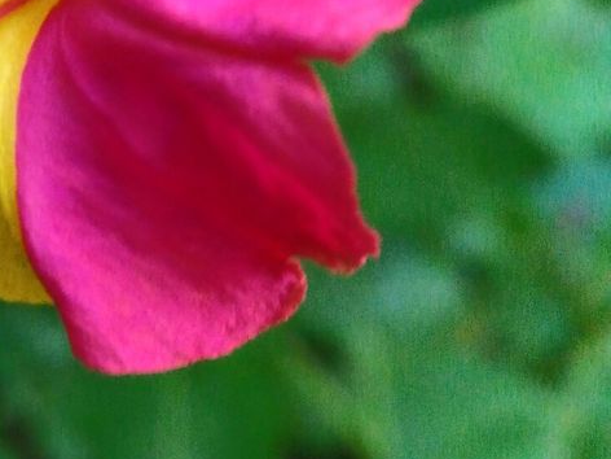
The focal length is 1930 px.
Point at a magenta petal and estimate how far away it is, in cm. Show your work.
Location: (174, 188)
Edge pixels: (42, 29), (281, 320)
Apparent span = sqrt((281 - 42)**2 + (320 - 29)**2) = 377 px
Actual span ~ 1.4 cm
Distance from the camera = focal length * actual span / apparent span = 1930 * 1.4 / 377 = 7.2 cm
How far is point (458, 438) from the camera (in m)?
0.138
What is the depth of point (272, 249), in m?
0.068
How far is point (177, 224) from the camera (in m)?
0.070
